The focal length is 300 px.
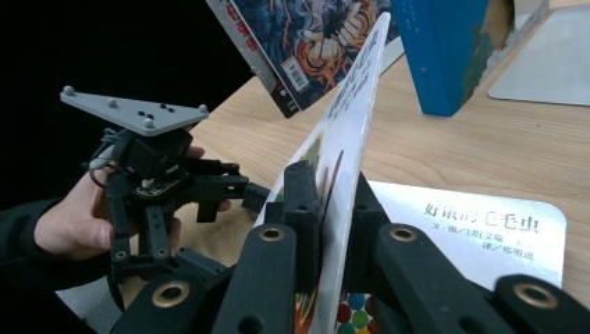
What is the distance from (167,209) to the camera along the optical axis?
22.6 centimetres

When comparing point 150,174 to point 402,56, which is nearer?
point 150,174

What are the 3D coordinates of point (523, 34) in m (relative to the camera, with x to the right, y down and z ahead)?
(0.213, -0.123, 0.278)

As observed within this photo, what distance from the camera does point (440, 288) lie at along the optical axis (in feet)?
0.172

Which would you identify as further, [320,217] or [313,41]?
[313,41]

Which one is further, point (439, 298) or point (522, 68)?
point (522, 68)

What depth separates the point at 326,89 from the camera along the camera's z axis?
0.393 metres

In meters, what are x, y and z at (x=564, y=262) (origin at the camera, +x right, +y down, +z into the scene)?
(0.133, 0.047, 0.148)

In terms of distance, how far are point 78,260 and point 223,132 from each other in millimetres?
251

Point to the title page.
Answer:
(480,223)

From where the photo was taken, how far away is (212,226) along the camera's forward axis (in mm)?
319

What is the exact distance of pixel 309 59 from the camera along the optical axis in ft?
1.229

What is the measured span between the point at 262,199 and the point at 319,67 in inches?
8.01

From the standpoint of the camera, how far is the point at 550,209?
15.7 cm

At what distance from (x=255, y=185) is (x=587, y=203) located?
8.76 inches

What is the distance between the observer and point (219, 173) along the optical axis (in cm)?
28.3

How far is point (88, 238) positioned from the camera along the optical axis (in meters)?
0.227

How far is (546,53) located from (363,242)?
28.1 cm
